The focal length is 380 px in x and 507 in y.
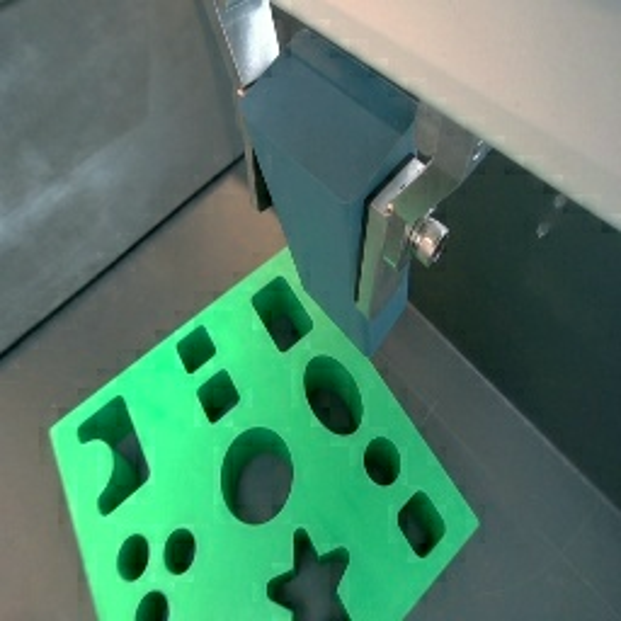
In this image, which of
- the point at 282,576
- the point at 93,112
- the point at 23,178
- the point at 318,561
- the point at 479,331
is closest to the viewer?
the point at 282,576

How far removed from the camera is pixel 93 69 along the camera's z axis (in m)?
0.403

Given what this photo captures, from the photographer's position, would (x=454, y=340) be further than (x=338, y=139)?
Yes

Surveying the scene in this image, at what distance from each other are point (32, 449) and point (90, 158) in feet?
0.746

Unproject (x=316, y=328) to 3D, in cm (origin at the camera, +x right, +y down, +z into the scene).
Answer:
(1.1, 1.2, 32.0)

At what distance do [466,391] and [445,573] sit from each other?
4.69 inches

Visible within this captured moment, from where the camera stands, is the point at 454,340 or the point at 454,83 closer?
the point at 454,83

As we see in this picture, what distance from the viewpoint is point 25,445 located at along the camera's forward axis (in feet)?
1.115

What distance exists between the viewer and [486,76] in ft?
0.218

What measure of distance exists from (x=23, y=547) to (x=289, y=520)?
0.742 ft

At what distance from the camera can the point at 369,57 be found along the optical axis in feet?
0.266

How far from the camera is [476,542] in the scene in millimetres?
295

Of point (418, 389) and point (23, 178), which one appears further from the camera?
point (23, 178)

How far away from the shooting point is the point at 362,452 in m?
0.278

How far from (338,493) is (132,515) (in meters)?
0.146

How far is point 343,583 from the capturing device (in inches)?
9.60

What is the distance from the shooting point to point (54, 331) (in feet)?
1.272

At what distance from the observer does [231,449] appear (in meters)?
0.290

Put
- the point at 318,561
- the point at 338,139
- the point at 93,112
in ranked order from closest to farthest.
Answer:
1. the point at 338,139
2. the point at 318,561
3. the point at 93,112

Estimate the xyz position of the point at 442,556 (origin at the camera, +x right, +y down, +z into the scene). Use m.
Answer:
(0.092, 0.122, 0.248)

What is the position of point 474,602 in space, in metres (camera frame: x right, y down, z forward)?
(0.127, 0.164, 0.279)

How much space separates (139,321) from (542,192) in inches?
14.44

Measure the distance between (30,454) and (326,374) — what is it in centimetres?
27.0
